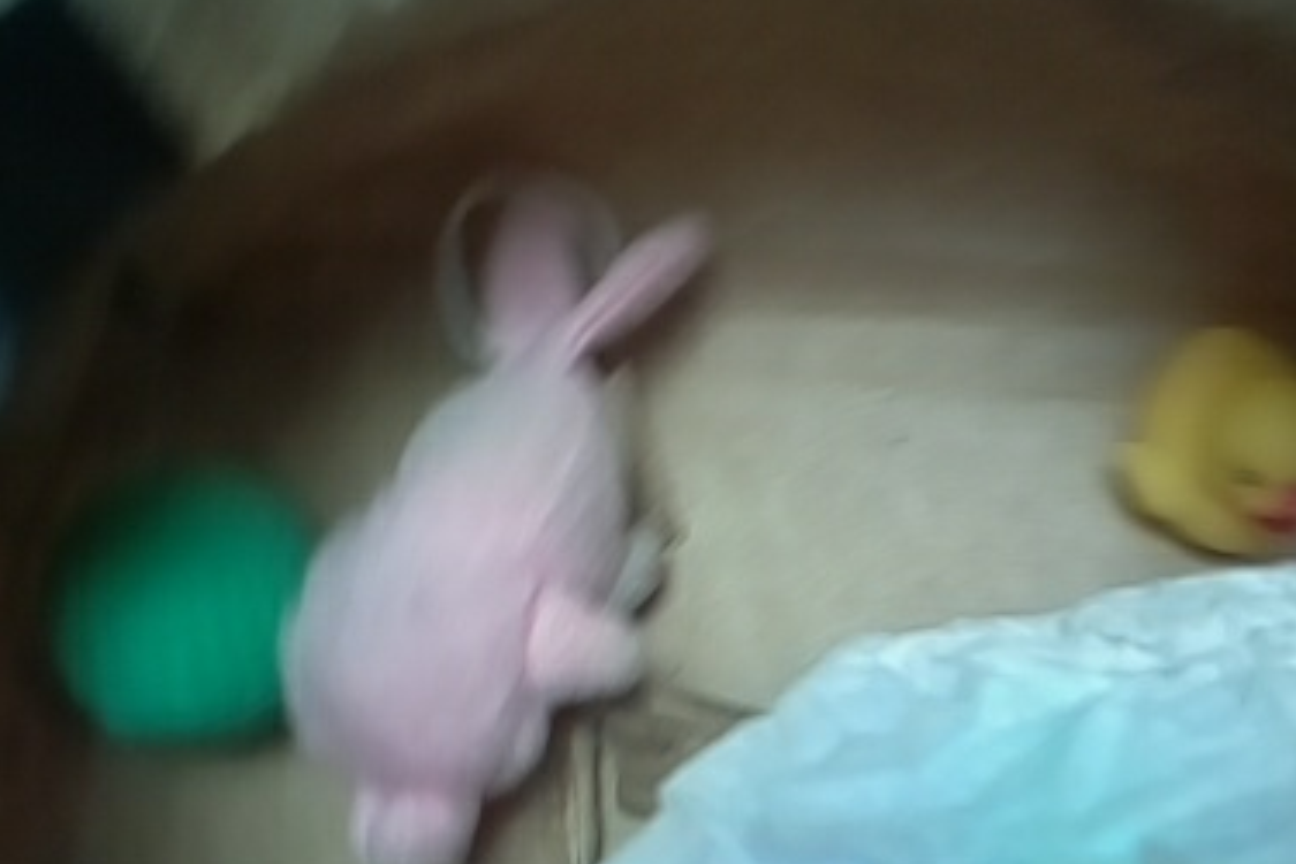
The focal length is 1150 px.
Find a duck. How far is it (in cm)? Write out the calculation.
Pixel: (1235, 457)
Endpoints: (1192, 543), (1287, 354)
Size in the image = √((1287 − 1192)² + (543 − 354)²) = 212 px
Real size ≈ 3.1 cm
Depth = focal length × real size / size in the image = 1150 × 3.1 / 212 = 16.8 cm
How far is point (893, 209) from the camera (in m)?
0.183
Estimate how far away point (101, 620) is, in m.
0.156
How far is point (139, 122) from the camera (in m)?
0.124
